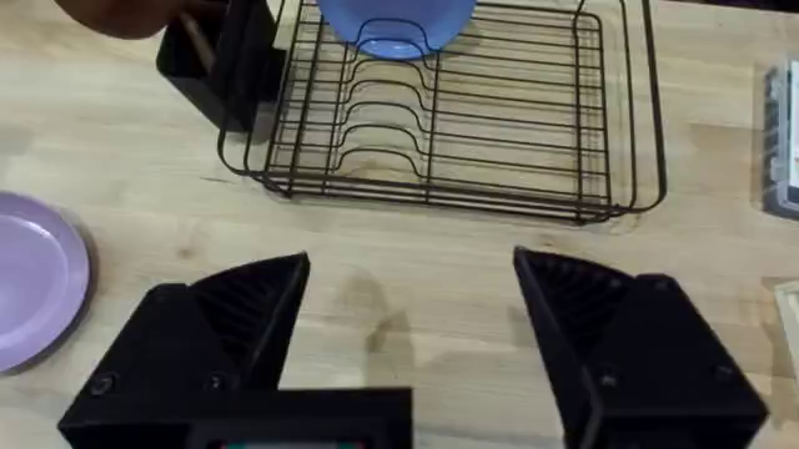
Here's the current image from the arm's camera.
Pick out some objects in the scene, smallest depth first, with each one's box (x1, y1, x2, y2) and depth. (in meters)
1. black utensil holder: [156, 0, 285, 132]; 0.448 m
2. purple plate: [0, 192, 90, 372]; 0.454 m
3. blue bowl: [317, 0, 477, 60]; 0.528 m
4. black wire dish rack: [218, 0, 667, 224]; 0.533 m

